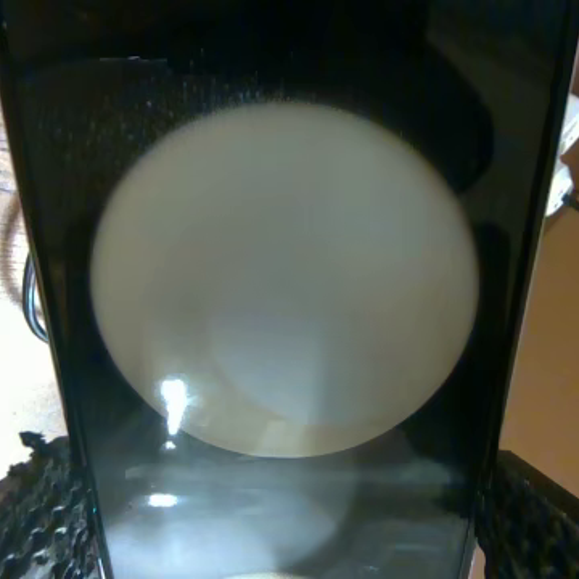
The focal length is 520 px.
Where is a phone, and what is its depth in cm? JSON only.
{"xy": [245, 491], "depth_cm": 9.1}
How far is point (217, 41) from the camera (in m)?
0.066
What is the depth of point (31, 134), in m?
0.070
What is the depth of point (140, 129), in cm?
7.0
